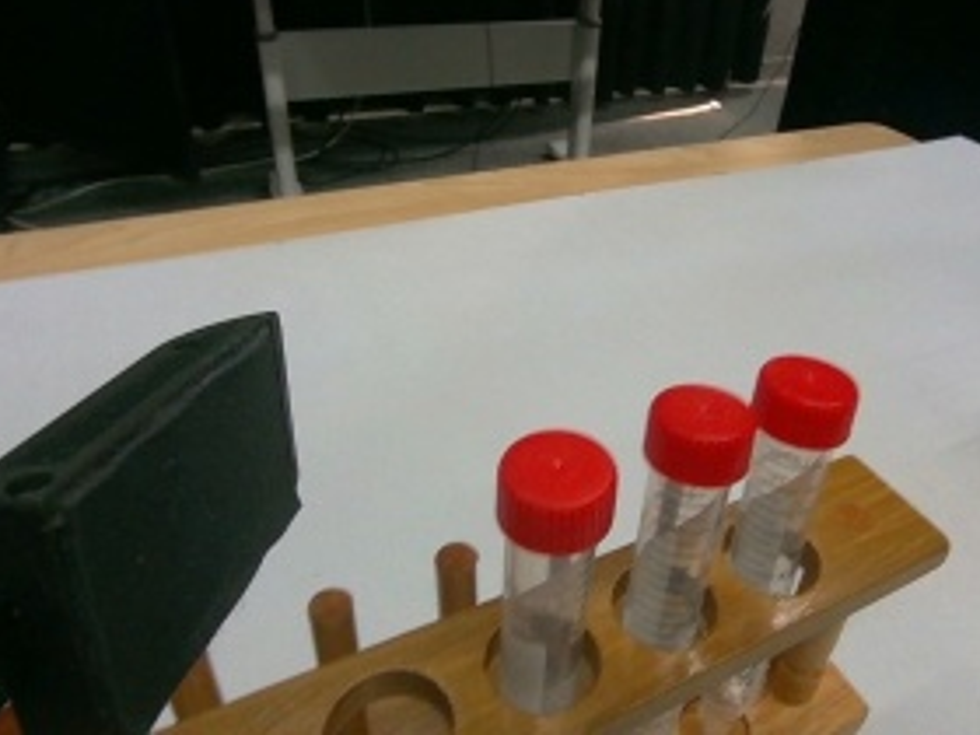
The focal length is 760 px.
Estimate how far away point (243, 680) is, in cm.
22.7
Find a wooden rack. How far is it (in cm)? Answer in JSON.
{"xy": [411, 687], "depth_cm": 14.8}
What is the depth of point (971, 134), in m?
1.250
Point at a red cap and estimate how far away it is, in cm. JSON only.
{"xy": [558, 474], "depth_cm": 12.7}
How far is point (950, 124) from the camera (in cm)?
128.6
